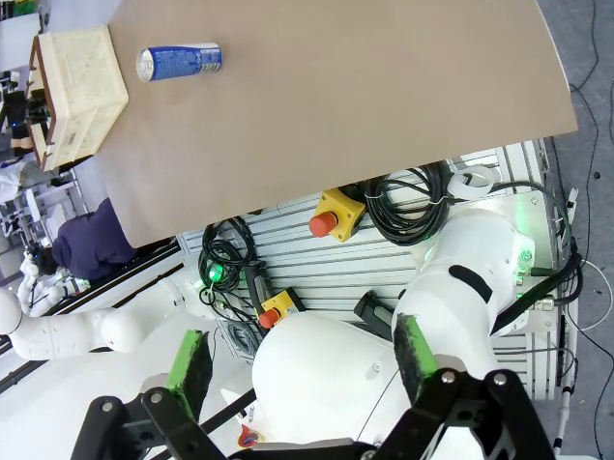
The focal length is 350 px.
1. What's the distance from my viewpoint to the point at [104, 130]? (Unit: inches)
34.2
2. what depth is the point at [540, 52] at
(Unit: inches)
10.3
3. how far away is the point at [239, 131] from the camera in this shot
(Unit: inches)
22.2
